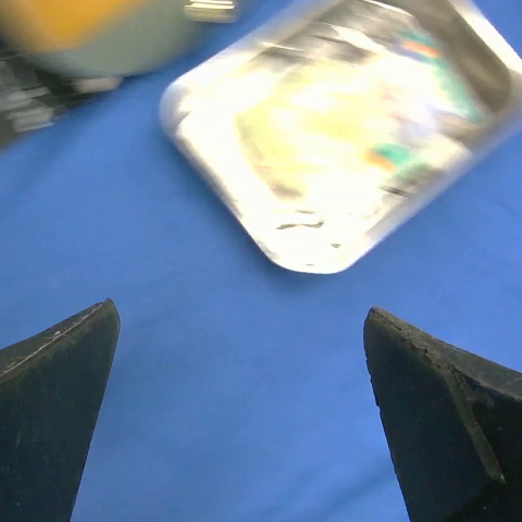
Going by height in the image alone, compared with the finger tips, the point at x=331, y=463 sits lower.
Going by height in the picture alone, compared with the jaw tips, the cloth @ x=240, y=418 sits lower.
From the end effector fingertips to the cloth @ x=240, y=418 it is 169 millimeters.
